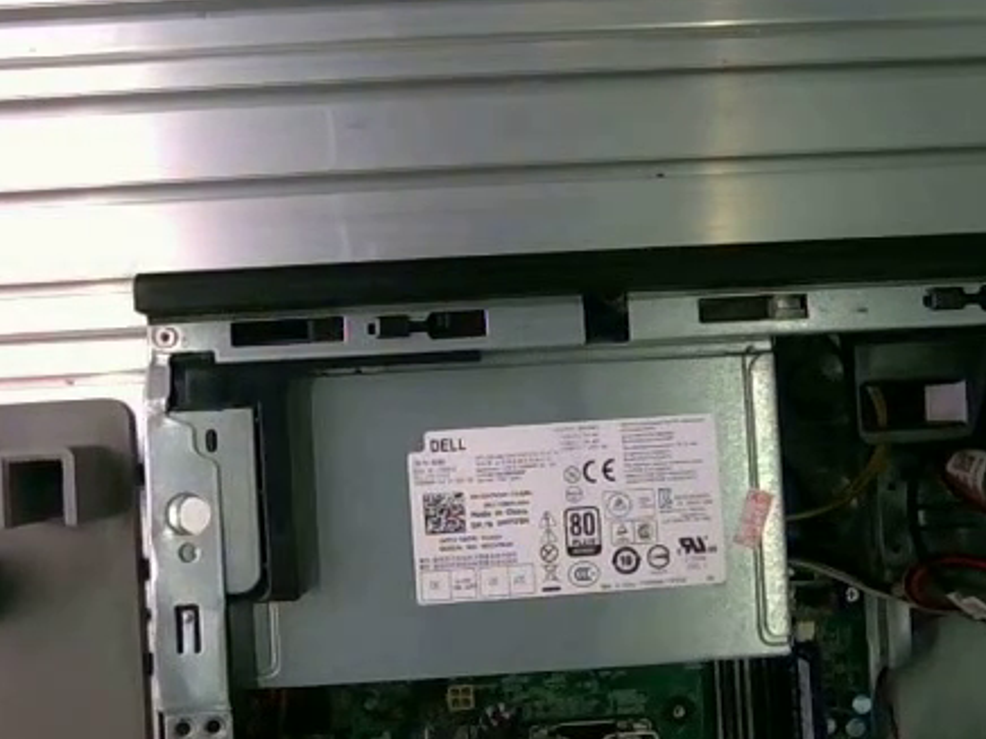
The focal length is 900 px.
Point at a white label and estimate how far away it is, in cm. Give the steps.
Location: (559, 507)
Opposite edges: (413, 519), (720, 499)
Apparent size = √((720 − 413)² + (519 − 499)²) = 308 px
Real size ≈ 7.6 cm
Depth = focal length × real size ÷ apparent size = 900 × 7.6 ÷ 308 = 22.2 cm
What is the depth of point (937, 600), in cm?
33.1
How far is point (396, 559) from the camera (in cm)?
22.0
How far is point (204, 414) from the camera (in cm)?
20.8
